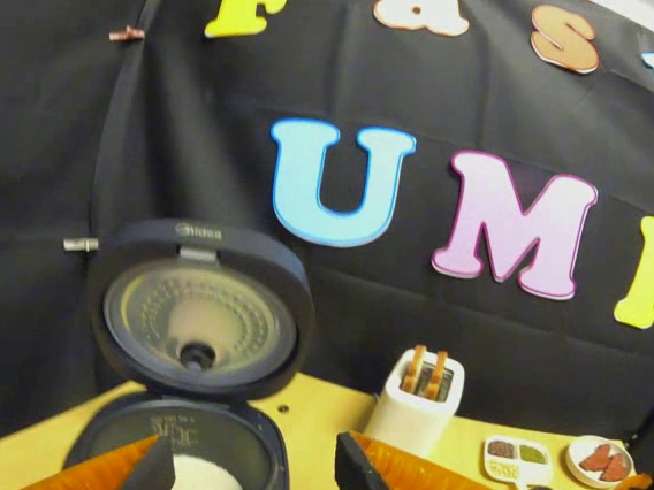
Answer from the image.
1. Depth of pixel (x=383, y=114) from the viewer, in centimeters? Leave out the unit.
81.7
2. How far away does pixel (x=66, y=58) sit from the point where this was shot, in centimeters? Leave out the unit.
69.2
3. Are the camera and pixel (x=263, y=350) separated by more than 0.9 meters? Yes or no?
no
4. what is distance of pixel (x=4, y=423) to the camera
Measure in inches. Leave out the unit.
23.7
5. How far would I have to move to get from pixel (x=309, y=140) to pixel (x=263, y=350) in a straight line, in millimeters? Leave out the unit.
639
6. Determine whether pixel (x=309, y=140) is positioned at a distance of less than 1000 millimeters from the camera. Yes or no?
yes
